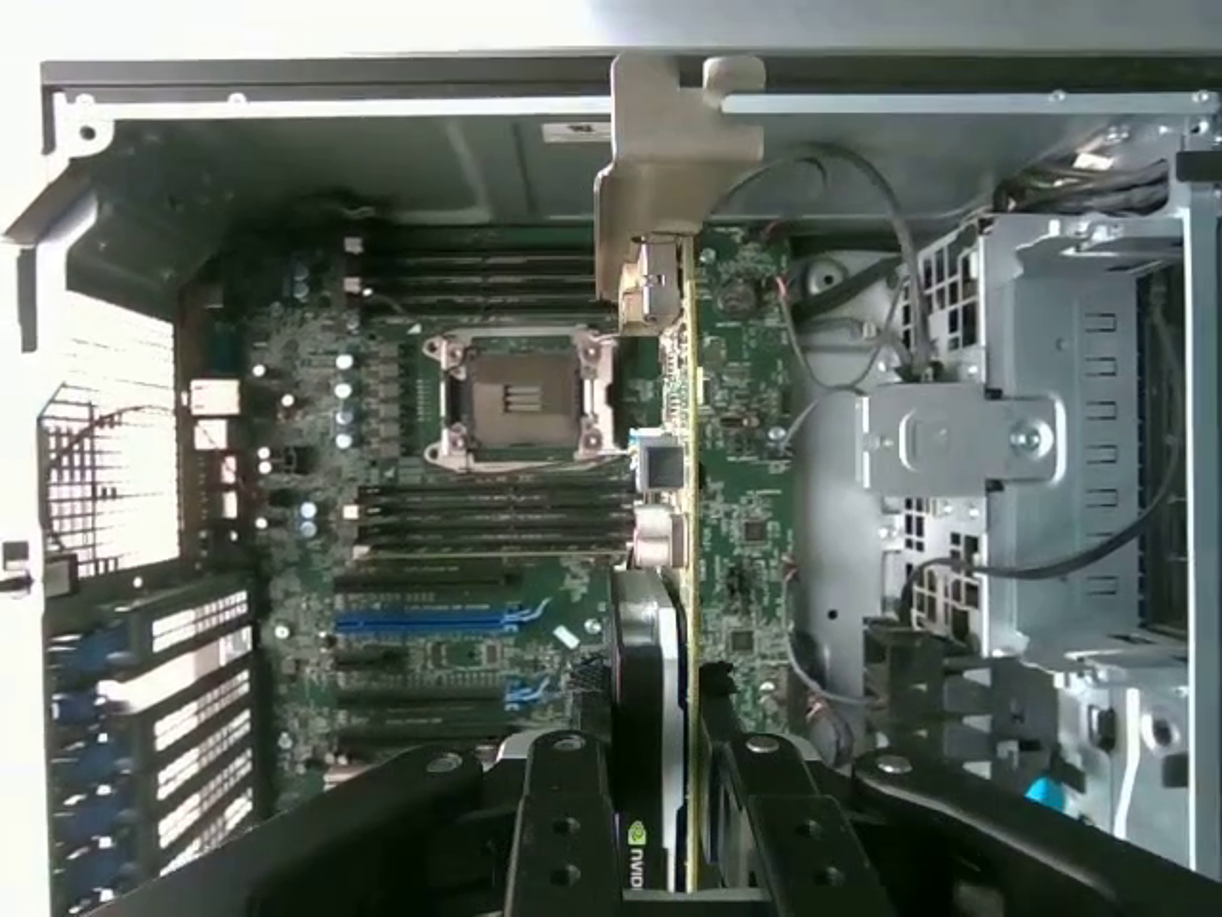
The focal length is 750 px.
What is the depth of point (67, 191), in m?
0.255
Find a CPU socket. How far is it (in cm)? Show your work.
Pixel: (524, 390)
Opposite edges: (442, 400), (608, 400)
Apparent span = 608 - 442 = 166 px
True span: about 8.7 cm
Distance = focal length * true span / apparent span = 750 * 8.7 / 166 = 39.3 cm
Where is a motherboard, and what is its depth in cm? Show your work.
Pixel: (447, 405)
Opposite edges: (252, 526), (783, 448)
Apparent span = sqrt((783 - 252)^2 + (526 - 448)^2) = 537 px
True span: about 28.0 cm
Distance = focal length * true span / apparent span = 750 * 28.0 / 537 = 39.1 cm
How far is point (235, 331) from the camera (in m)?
0.394
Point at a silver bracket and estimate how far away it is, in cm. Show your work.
Pixel: (930, 440)
Opposite edges: (860, 440), (1062, 440)
Apparent span = 1062 - 860 = 202 px
True span: about 8.9 cm
Distance = focal length * true span / apparent span = 750 * 8.9 / 202 = 33.0 cm
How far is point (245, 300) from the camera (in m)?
0.395
